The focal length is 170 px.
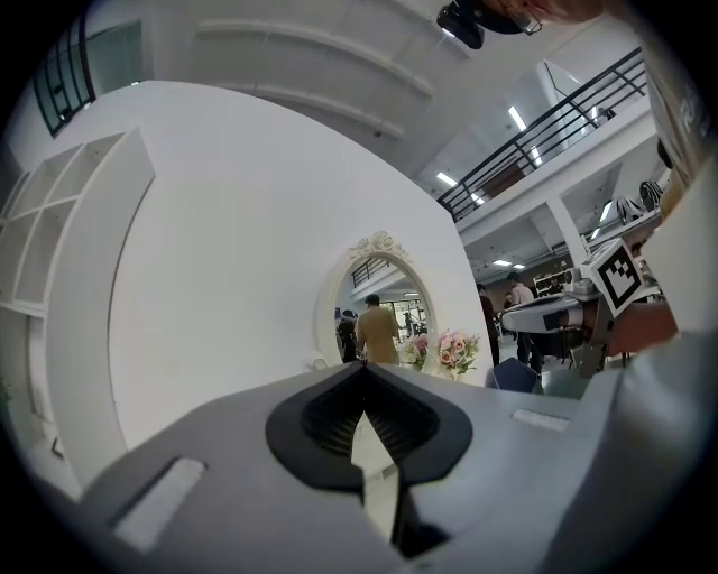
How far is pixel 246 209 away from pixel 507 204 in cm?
325.1

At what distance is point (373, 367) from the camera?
10.1cm

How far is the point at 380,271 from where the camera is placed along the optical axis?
71.1 centimetres

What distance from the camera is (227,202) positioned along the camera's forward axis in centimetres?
48.4

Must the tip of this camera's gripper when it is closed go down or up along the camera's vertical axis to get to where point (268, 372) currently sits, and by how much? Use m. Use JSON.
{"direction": "down", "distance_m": 0.203}

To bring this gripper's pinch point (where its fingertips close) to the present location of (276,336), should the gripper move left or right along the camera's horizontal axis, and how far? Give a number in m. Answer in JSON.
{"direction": "left", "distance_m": 0.255}

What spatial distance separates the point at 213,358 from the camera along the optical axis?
0.354m

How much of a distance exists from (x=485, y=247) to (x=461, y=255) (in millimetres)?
3078

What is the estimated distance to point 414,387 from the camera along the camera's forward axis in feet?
0.235

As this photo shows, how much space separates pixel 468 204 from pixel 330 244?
3392 mm

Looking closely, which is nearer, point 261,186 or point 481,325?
point 261,186

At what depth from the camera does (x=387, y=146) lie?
12.174 feet

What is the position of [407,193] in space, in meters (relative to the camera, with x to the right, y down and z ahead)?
(0.318, -0.611, 1.057)

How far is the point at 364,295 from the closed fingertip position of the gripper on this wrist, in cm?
54.3

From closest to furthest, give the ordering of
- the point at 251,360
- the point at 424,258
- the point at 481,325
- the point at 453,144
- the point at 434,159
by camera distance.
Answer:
the point at 251,360 → the point at 424,258 → the point at 481,325 → the point at 453,144 → the point at 434,159

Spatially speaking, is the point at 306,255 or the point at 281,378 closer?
the point at 281,378

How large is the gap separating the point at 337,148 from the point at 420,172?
4294 mm

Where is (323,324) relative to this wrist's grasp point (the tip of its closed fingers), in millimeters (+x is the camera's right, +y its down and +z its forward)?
(-121, 73, 384)

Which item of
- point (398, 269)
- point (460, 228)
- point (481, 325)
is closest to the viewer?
point (398, 269)

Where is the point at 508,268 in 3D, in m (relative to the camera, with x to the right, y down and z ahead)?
(5.163, -0.493, 4.818)

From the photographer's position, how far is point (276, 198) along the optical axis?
1.891 feet

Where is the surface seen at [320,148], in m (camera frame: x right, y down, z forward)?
(-0.230, -0.756, 0.792)

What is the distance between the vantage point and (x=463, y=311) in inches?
36.54

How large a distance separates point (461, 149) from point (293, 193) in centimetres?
497.2

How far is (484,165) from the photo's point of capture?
2.299 metres

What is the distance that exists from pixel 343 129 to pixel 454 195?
3.097 meters

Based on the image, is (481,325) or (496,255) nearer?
(481,325)
